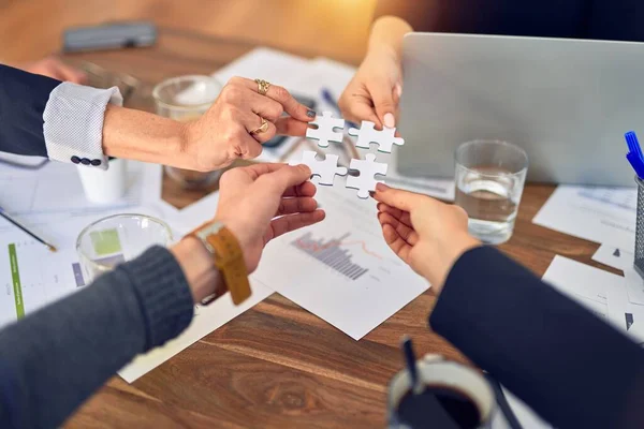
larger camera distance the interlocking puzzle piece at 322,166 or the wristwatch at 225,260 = interlocking puzzle piece
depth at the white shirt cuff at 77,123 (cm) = 118
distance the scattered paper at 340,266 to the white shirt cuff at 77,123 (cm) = 32
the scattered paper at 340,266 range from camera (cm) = 115
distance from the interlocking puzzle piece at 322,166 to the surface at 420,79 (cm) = 17
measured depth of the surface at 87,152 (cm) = 118
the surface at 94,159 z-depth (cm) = 119
